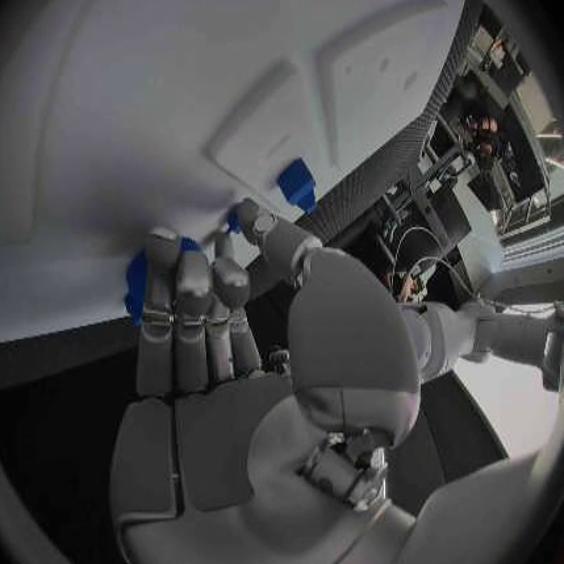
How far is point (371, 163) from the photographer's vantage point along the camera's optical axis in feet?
0.751

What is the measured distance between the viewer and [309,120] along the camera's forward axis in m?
0.084

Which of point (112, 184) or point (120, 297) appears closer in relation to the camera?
point (112, 184)

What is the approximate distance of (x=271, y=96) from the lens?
0.199ft

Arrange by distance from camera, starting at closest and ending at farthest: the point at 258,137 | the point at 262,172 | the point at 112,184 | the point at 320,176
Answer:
the point at 112,184, the point at 258,137, the point at 262,172, the point at 320,176

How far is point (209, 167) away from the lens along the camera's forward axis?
0.270 ft

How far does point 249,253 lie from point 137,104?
0.190m

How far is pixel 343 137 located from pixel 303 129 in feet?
0.214

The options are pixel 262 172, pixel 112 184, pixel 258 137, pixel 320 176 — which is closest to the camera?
pixel 112 184

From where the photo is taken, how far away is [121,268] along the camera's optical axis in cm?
9.0

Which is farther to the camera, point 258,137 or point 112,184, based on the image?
point 258,137

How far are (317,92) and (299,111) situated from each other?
0.067ft

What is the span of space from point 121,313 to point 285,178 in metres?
0.178

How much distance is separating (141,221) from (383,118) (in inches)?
8.46

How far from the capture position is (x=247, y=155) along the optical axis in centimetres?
8.2

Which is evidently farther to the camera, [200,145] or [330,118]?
[330,118]

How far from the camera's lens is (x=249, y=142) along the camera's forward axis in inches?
2.96

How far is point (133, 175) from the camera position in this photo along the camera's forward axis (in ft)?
0.182

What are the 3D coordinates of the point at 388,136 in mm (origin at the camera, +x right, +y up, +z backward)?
(136, 141, -171)

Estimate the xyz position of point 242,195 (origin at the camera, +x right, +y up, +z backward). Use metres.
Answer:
(-0.027, 0.049, -0.118)

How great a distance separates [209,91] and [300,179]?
0.068 meters

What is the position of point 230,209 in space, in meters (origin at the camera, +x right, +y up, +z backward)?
(-0.037, 0.043, -0.124)

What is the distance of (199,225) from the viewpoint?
4.51 inches
